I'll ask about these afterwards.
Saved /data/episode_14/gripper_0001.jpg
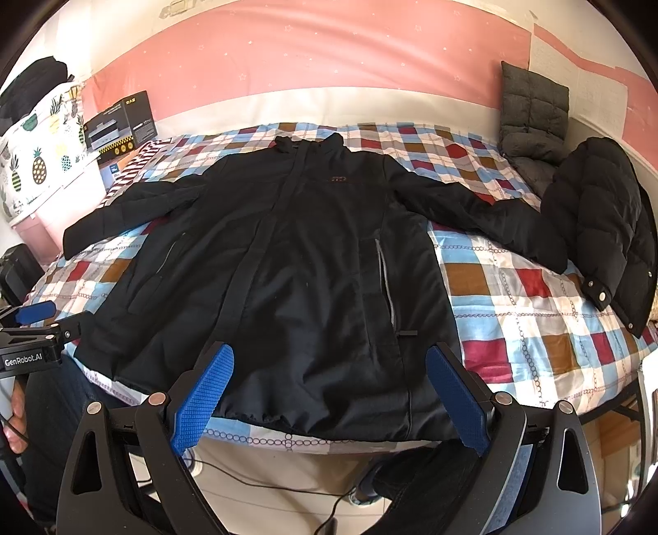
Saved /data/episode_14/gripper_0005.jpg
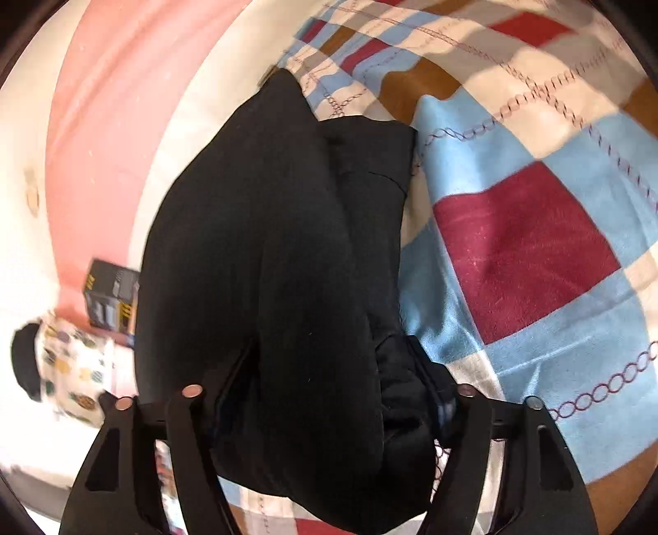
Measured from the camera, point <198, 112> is 49.4 cm away.
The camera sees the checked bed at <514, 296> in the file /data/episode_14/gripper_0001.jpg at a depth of 32.7 cm.
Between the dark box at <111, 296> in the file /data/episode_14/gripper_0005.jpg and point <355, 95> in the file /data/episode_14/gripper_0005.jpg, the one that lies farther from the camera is the dark box at <111, 296> in the file /data/episode_14/gripper_0005.jpg.
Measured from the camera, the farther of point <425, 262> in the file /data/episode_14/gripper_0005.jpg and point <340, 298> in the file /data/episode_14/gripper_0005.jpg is point <425, 262> in the file /data/episode_14/gripper_0005.jpg.
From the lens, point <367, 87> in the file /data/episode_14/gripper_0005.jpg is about 20.3 cm away.
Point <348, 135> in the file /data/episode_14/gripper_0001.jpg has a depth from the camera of 78.6 cm.
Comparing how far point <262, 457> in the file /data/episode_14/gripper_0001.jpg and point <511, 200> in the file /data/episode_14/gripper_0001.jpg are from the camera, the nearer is point <511, 200> in the file /data/episode_14/gripper_0001.jpg.
